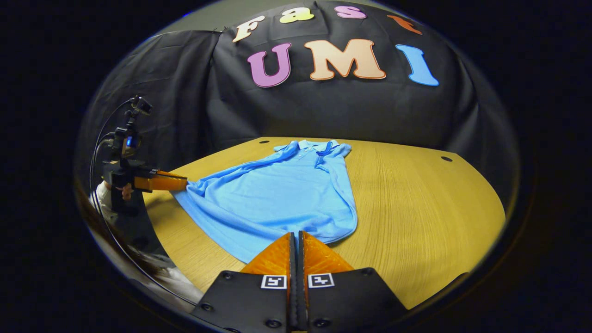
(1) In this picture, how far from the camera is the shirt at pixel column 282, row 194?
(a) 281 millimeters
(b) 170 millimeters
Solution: (a) 281 millimeters
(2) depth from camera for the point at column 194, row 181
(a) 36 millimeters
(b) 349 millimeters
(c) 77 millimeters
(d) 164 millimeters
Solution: (b) 349 millimeters
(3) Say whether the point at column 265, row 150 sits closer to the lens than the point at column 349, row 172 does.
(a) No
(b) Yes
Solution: (a) No
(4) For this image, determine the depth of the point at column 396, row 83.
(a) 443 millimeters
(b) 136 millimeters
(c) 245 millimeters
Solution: (a) 443 millimeters
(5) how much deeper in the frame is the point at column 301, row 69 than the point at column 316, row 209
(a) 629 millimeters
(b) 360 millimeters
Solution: (b) 360 millimeters
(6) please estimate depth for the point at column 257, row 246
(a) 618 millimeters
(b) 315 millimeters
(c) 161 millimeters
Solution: (c) 161 millimeters
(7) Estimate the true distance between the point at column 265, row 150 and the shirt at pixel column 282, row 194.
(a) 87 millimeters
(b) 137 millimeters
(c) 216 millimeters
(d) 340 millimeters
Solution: (d) 340 millimeters
